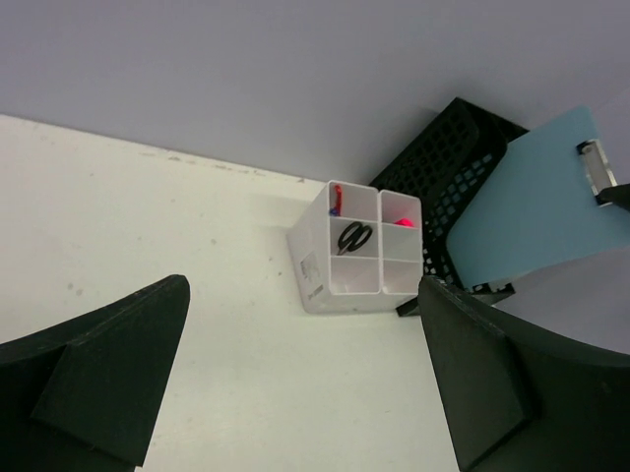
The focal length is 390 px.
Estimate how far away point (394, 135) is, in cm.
68.1
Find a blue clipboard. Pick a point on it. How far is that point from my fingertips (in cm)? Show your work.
Where the fingertips would meet: at (302, 283), depth ≈ 14.9 cm
Blue clipboard: at (535, 216), depth ≈ 58.9 cm
Forward = object depth − fingertip depth = 58.9 − 14.9 = 44.0 cm
Right of the fingertips ≈ 34.1 cm
Down from the fingertips ≈ -5.3 cm
Total distance = √(forward² + right² + down²) = √(44.0² + 34.1² + (-5.3)²) = 55.9 cm
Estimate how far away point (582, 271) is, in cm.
75.9
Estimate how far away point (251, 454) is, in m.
0.424
